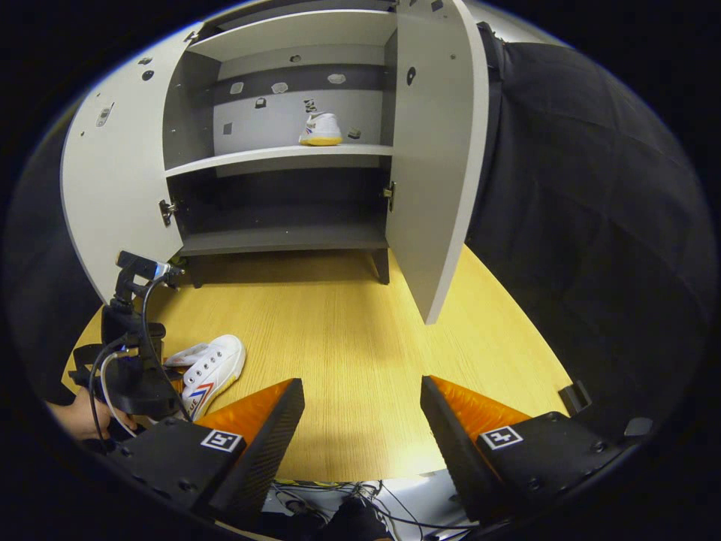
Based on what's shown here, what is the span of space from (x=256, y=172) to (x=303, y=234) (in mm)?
332

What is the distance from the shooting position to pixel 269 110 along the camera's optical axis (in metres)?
0.488

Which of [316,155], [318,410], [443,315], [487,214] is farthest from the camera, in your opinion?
[487,214]

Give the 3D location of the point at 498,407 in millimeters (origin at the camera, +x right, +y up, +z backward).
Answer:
(68, -76, -85)

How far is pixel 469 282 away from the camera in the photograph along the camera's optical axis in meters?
0.571

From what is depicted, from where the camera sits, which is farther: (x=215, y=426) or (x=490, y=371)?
(x=490, y=371)

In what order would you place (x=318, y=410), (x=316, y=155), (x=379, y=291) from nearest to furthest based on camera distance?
(x=318, y=410) → (x=379, y=291) → (x=316, y=155)

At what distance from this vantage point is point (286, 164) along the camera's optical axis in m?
0.610

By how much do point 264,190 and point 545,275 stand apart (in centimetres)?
103.8

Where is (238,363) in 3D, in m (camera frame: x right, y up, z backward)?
(-0.191, -0.163, -0.313)

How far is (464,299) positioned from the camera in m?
0.512

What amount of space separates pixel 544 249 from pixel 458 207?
0.805 meters

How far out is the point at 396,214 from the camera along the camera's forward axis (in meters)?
0.384

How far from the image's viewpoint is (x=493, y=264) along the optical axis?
1.013 metres

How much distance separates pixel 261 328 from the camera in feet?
1.365

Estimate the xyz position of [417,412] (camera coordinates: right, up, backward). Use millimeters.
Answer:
(82, -232, -283)

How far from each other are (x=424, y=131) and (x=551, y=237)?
0.763 m

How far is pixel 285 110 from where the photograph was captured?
49.5 cm

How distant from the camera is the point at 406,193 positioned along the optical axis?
0.323m

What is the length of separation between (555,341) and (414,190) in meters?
0.870

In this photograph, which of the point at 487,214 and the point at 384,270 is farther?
the point at 487,214

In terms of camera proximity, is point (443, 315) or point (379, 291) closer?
point (443, 315)

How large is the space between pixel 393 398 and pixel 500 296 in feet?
1.309
